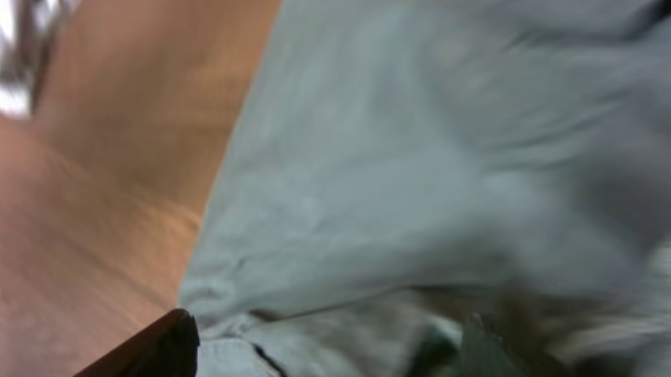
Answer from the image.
Guess how far point (652, 344) is from the lens.
[A] 100 mm
[B] 189 mm
B
How much farther away does point (499, 109) sit than point (669, 152)?
[A] 17 mm
[B] 34 mm
[C] 8 mm
[D] 4 mm
B
Would point (486, 78) be more than 300 mm from the camera in this shot?
[A] No
[B] Yes
A
Checking: how far is point (276, 20) from my camera right now?
[A] 156 mm
[B] 296 mm
B
What's the depth of point (51, 211) in this frame?
[A] 64 mm
[B] 118 mm
[C] 403 mm
[D] 218 mm
C
how about point (0, 372), is it farther than 200 mm from the camera
[A] No
[B] Yes
B
distance point (276, 20) and point (499, 109)
[A] 168 mm
[B] 78 mm
[C] 362 mm
A
Could you tell me how far apart point (486, 78) and point (652, 344) really are?
[A] 148 mm
[B] 251 mm
A
